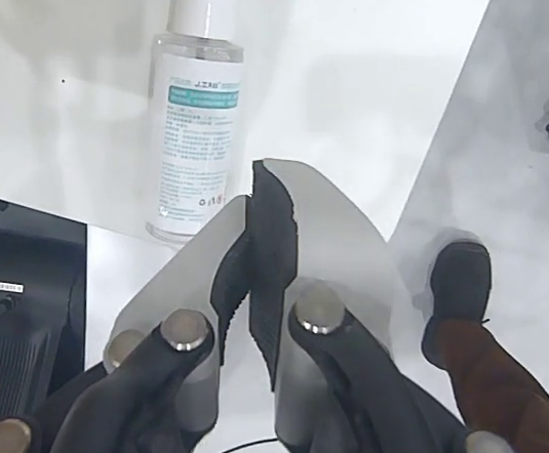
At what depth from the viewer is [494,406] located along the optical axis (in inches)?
28.74

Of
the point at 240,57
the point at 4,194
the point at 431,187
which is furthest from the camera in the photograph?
the point at 431,187

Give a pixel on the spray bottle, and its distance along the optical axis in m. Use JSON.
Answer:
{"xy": [198, 85], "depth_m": 0.209}

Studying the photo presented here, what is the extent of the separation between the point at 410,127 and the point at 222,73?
10.1 cm

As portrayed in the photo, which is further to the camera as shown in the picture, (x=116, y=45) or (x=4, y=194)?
(x=4, y=194)

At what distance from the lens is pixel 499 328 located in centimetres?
103.0

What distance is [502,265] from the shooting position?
978 millimetres

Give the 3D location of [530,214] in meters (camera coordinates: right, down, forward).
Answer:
(0.474, -0.017, 0.936)

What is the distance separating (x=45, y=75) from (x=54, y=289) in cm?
54.7

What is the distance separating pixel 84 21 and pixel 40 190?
0.10 meters

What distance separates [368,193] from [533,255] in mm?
838

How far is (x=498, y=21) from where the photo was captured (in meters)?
0.81

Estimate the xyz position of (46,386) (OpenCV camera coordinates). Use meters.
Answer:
(-0.353, 0.247, 0.732)

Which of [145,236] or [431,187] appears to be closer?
[145,236]

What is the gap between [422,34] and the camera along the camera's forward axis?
0.23 meters

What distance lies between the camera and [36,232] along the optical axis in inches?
27.50

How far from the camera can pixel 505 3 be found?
0.80 metres

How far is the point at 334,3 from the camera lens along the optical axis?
228mm
